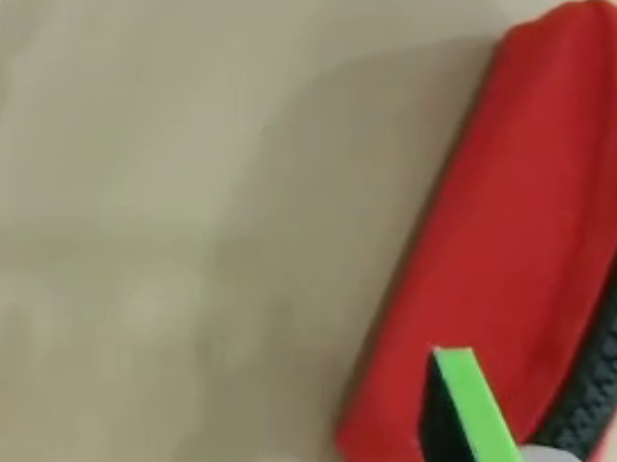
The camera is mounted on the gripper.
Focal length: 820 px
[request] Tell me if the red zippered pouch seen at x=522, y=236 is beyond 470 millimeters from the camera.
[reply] No.
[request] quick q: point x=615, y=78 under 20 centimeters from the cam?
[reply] No.
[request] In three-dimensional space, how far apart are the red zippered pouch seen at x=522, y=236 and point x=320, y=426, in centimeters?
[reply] 10.8 centimeters.
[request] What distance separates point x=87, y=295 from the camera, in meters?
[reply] 0.281 meters.
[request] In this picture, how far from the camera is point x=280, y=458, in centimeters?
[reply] 31.3 centimeters.
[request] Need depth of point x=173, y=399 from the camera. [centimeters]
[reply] 29.5 centimeters.
